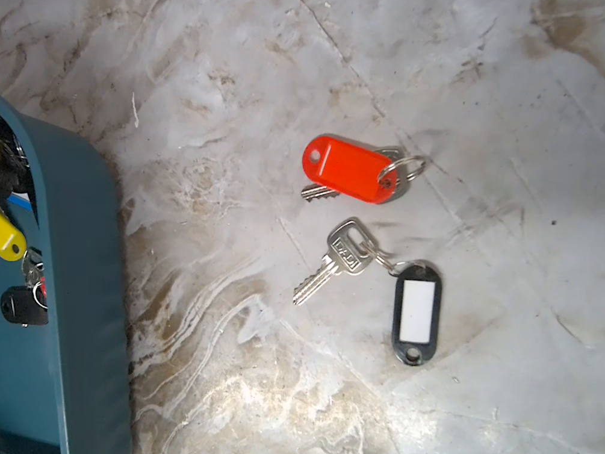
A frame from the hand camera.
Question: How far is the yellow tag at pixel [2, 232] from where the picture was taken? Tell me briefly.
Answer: 26.7cm.

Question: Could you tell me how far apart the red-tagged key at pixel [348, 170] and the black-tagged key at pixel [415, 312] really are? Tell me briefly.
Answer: It comes to 7.4cm.

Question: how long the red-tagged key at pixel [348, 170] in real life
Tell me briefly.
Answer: Probably 4.8cm.

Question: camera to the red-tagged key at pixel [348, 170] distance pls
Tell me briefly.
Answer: Depth: 20.0cm.

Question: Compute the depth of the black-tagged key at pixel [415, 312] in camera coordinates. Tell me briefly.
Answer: Estimated at 20.2cm.

